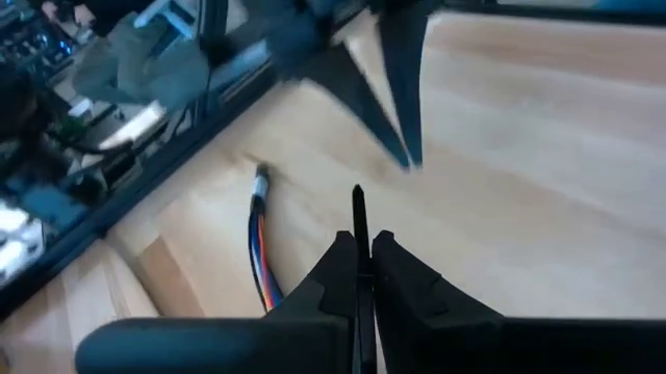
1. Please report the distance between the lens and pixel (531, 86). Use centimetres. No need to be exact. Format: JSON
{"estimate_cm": 22}
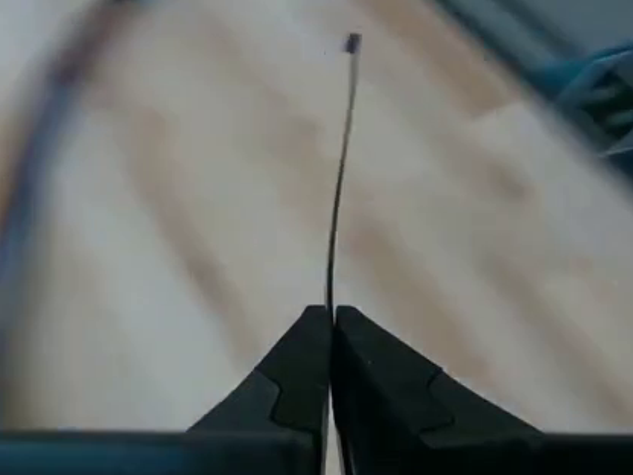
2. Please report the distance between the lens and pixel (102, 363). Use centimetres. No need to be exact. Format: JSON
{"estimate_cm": 20}
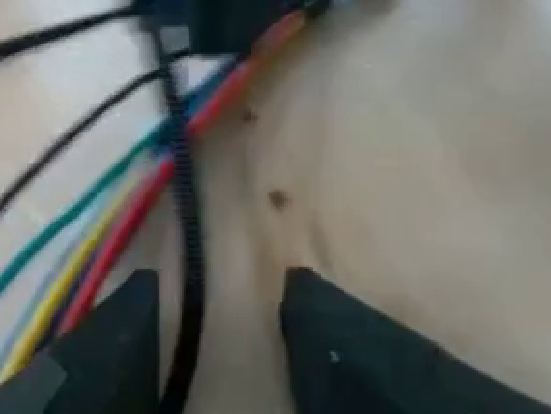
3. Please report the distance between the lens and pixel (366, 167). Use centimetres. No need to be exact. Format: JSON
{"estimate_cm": 13}
